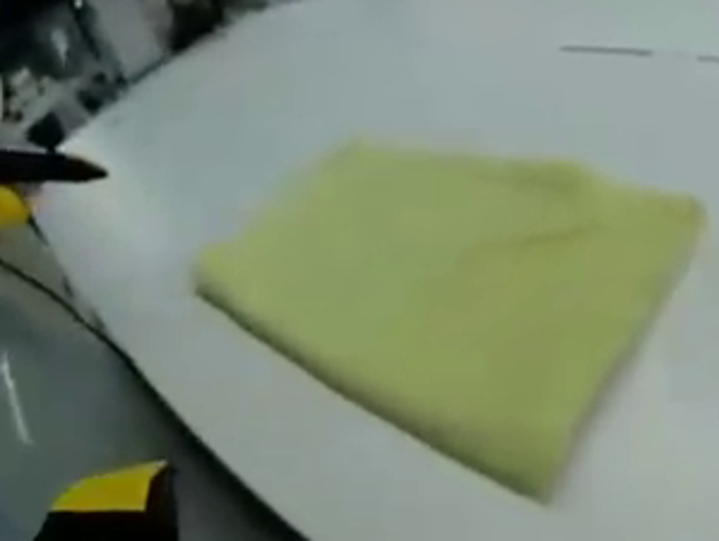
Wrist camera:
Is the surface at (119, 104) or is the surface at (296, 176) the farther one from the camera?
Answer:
the surface at (119, 104)
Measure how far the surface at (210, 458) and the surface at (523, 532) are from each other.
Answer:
around 20.4cm
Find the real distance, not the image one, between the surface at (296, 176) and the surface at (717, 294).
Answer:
around 42.7cm
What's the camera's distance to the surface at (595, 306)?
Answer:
around 26.8cm
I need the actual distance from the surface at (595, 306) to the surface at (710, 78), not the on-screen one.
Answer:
around 32.3cm
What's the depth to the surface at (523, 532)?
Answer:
around 20.0cm
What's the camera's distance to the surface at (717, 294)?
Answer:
around 23.6cm
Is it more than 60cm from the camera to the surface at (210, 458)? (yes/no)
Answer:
no
